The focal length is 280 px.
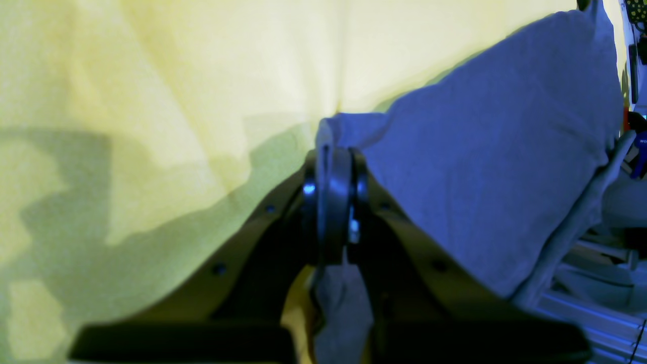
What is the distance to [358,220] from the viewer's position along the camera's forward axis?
0.099 metres

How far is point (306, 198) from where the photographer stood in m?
0.098

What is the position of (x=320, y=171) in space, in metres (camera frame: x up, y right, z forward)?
(0.005, -0.003, 0.101)

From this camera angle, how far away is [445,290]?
0.059 m

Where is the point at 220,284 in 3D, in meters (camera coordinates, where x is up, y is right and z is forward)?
(-0.022, -0.024, 0.061)

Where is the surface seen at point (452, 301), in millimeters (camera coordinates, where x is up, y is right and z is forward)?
(-24, 25, 56)

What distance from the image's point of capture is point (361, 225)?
3.85 inches

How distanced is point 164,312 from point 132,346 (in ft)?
0.049

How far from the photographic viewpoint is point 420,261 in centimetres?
6.7

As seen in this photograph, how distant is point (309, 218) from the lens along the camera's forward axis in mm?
100

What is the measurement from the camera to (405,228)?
0.079m

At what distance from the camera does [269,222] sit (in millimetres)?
84

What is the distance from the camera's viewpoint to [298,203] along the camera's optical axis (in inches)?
3.79
